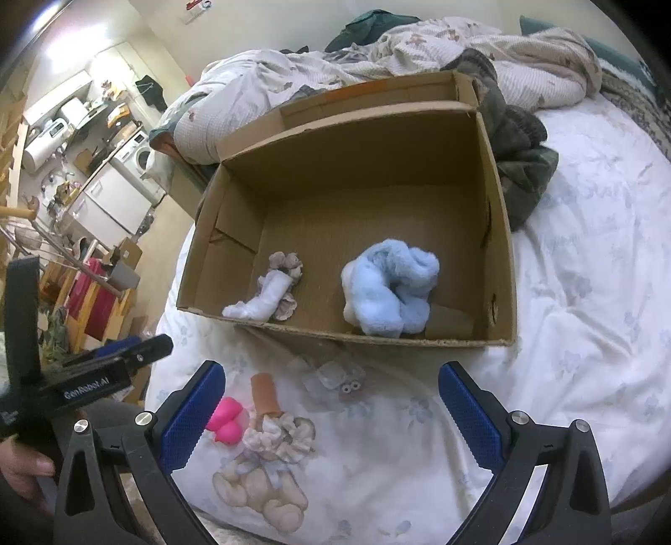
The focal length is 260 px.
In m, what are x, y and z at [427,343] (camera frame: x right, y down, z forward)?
(0.051, 0.029, 0.132)

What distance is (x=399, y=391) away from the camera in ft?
0.671

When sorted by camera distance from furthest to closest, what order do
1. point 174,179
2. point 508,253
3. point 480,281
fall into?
point 174,179, point 480,281, point 508,253

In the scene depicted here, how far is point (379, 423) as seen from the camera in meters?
0.197

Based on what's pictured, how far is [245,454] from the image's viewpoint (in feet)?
0.701

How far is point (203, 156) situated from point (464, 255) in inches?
22.88

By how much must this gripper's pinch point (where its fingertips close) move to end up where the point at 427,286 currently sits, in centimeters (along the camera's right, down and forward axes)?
(7.6, -4.0, 7.4)

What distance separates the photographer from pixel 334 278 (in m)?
0.276

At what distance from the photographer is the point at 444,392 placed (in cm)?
10.0

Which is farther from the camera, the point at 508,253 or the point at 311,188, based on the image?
the point at 311,188

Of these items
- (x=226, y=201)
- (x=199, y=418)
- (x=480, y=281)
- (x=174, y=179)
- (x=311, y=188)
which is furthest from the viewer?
(x=174, y=179)

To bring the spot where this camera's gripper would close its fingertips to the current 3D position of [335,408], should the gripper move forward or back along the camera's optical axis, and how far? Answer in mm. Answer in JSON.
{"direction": "forward", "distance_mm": 87}

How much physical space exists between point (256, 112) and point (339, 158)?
1.223 ft

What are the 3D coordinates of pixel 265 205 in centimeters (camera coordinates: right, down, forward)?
(-9.7, -12.1, 34.4)

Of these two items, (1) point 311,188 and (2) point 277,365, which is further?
(1) point 311,188

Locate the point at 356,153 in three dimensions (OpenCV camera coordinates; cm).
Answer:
(2.3, -13.9, 23.3)

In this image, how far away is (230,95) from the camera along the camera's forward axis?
0.474 m

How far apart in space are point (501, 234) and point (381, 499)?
0.721ft

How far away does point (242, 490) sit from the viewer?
19.3 cm

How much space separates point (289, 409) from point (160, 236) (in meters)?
2.157

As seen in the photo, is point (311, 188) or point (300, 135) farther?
point (311, 188)

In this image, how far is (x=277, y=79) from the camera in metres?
0.496

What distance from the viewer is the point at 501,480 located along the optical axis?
1.63 inches

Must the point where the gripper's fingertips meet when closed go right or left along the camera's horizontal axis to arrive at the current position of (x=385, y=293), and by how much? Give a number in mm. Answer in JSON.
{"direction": "right", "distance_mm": 39}

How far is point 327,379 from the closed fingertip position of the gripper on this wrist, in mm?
90

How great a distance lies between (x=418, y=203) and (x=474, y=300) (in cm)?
12.1

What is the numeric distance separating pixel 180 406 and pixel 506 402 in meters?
0.212
